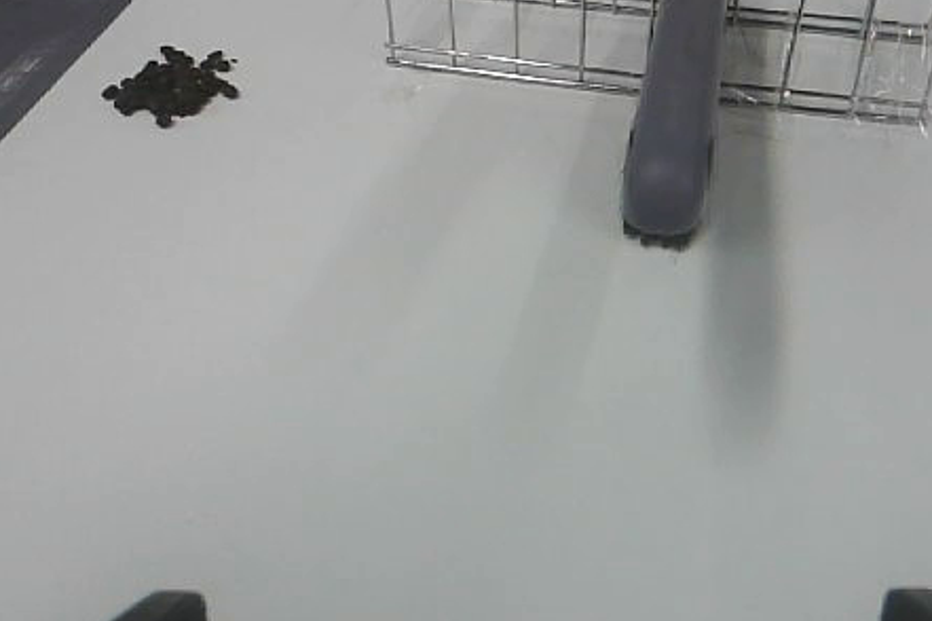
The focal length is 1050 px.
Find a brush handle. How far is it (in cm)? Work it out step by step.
Location: (677, 113)
Endpoints: (646, 75), (721, 87)
Size in pixels = √((721 - 646)² + (87 - 75)²) = 76 px
Physical size ≈ 3.4 cm
Depth = focal length × physical size / size in pixels = 1050 × 3.4 / 76 = 47.0 cm
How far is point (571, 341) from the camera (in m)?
0.46
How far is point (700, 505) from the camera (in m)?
0.40
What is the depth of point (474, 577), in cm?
38.5
